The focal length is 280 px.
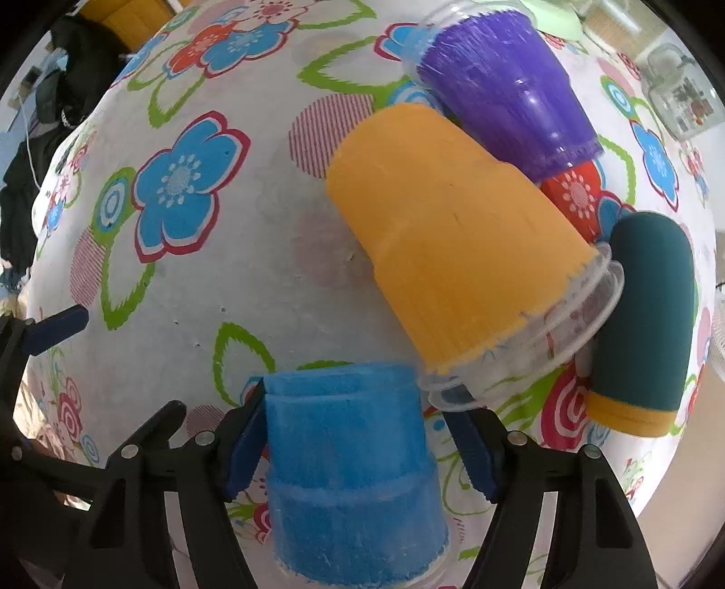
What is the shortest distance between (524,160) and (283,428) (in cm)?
13.2

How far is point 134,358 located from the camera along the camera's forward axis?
0.13 metres

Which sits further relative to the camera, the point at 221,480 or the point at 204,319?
the point at 204,319

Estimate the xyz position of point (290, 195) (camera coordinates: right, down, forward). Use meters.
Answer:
(-0.033, -0.053, 0.120)

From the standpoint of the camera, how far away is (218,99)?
4.74 inches

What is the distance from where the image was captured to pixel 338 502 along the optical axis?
6.6 centimetres

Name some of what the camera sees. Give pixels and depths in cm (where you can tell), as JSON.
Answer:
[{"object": "flowered tablecloth", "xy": [254, 271], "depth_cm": 12.1}, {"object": "blue plastic cup", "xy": [351, 471], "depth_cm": 7.0}, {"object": "orange cup", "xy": [458, 244], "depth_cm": 5.7}, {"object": "purple cup", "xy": [507, 86]}]

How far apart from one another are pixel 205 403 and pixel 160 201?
0.12m

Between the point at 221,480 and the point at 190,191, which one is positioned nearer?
the point at 221,480

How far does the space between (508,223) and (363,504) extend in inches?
3.23

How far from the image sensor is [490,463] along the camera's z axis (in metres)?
0.07

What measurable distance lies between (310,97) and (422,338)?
14.0 cm

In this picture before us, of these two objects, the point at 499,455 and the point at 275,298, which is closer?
the point at 499,455

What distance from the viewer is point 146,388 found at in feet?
0.41

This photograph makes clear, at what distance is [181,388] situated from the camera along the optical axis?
12.4 centimetres

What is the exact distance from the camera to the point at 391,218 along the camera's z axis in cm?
6.6

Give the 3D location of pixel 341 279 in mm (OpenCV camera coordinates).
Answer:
(-8, -13, 120)

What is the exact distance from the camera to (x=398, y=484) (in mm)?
71
